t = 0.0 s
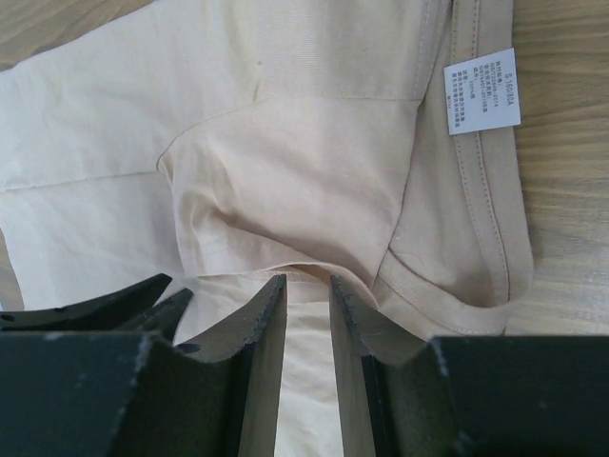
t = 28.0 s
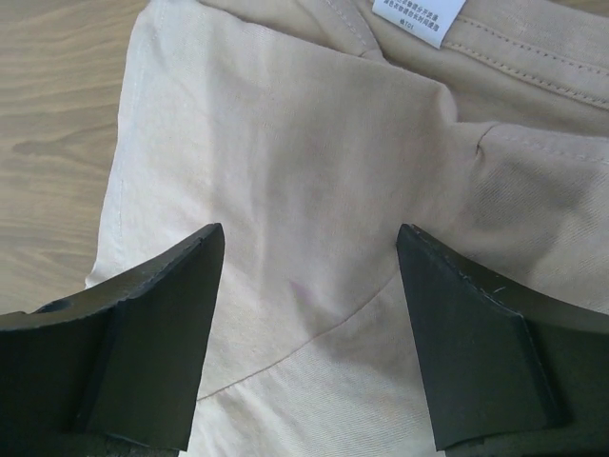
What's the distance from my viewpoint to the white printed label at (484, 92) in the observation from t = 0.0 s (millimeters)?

174

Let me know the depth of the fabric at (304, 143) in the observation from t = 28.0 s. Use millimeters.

167

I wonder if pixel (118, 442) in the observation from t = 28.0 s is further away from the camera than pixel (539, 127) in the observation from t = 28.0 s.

no

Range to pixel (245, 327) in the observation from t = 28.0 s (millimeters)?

191

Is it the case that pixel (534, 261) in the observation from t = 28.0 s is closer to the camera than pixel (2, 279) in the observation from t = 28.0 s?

yes

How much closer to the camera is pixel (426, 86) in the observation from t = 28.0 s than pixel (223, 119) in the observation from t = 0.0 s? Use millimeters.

125

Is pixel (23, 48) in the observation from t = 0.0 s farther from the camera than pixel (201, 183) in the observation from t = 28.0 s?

yes

